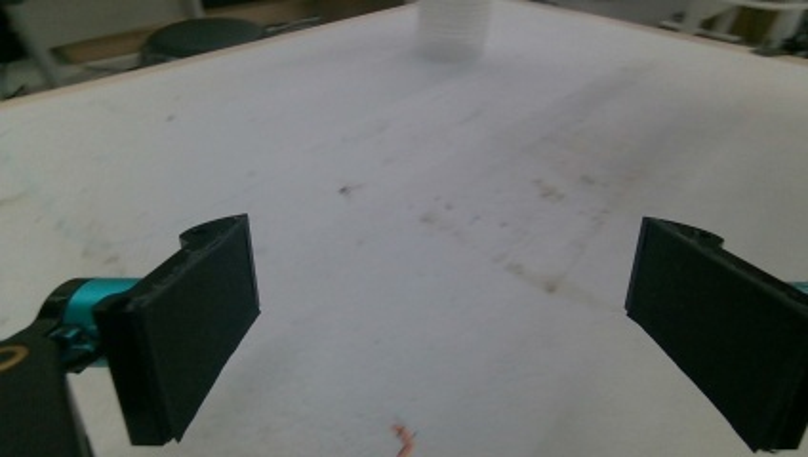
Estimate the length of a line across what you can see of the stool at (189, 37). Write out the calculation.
Real span ≈ 30.3 cm
Edge pixels: (142, 49), (253, 22)
Span in pixels = √((253 − 142)² + (49 − 22)²) = 114 px
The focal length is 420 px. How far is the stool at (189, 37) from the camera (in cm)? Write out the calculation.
Distance from the camera = focal length × real span / span in pixels = 420 × 30.3 / 114 = 111.6 cm
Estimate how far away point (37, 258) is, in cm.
18.6
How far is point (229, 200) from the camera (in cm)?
22.4
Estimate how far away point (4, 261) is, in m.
0.184
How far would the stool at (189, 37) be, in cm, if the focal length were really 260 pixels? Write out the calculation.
Distance from the camera = focal length × real span / span in pixels = 260 × 30.3 / 114 = 69.1 cm
